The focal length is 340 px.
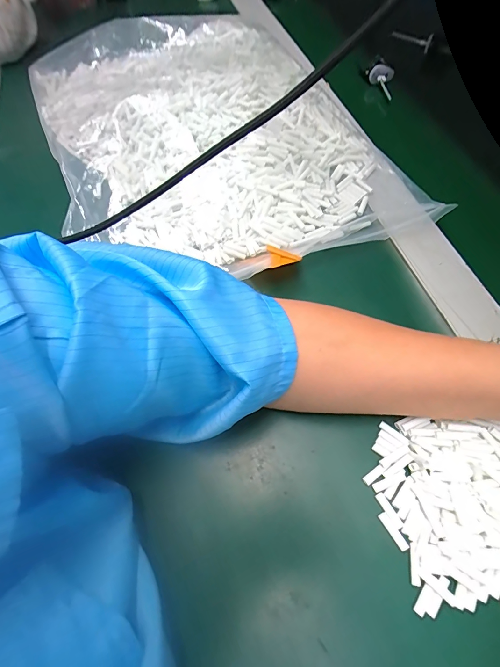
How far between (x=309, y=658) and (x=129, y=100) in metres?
0.505

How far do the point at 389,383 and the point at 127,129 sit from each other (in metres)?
0.399

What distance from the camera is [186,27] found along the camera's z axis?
457 mm

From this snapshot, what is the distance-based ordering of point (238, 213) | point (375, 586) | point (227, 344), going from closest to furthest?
point (227, 344) → point (375, 586) → point (238, 213)

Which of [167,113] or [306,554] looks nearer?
[306,554]

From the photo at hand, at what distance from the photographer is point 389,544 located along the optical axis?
0.704 feet

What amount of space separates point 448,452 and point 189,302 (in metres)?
0.201

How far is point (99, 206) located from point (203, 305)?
0.650ft

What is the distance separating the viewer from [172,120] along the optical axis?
0.376 metres

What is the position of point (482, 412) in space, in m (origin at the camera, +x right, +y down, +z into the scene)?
(0.151, 0.051, 0.219)

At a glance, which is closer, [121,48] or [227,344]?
[227,344]

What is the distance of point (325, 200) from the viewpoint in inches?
13.77

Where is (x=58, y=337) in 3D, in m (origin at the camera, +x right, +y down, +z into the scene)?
(-0.079, 0.002, 0.139)

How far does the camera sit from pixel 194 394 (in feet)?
0.672

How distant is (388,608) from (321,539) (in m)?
0.050

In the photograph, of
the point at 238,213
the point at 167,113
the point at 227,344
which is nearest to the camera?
the point at 227,344

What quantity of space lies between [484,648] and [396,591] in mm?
48

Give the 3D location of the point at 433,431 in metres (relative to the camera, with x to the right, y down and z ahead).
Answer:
(0.129, 0.069, 0.237)

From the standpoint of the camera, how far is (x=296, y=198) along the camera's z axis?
0.341 m

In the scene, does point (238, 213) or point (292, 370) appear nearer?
point (292, 370)

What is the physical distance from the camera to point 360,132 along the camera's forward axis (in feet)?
1.299

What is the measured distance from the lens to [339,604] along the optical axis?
20.5 centimetres

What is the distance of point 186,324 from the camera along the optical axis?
0.603 ft
